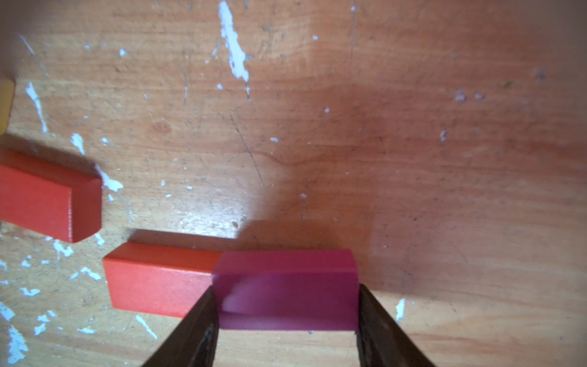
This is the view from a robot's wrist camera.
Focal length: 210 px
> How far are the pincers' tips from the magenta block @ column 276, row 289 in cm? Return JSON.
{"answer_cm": 1.4}
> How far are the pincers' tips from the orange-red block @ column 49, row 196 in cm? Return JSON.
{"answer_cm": 11.7}
